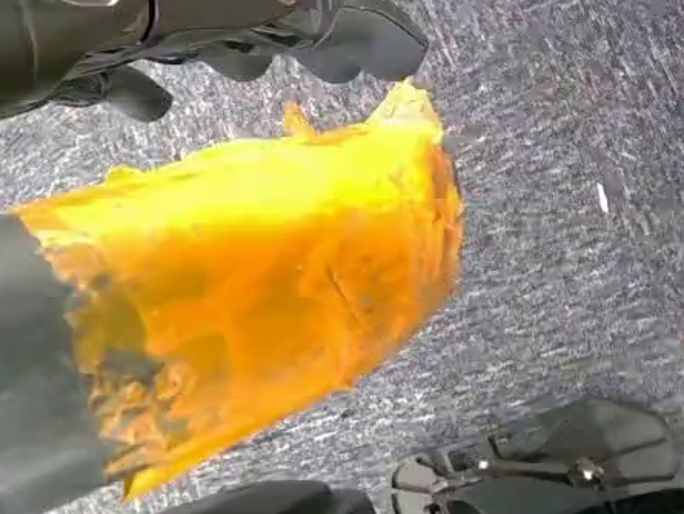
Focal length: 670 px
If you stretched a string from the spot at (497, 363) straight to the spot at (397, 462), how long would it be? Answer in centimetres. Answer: 12.4 cm or so.
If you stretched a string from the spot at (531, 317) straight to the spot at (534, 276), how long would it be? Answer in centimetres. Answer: 3.4 cm or so.
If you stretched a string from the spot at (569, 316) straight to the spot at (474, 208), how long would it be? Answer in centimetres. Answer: 11.7 cm or so.
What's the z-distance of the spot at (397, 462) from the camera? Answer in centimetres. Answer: That's 60.2 cm.
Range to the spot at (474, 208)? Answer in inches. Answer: Maybe 23.5 in.
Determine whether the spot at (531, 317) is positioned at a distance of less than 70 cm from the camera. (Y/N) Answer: Y
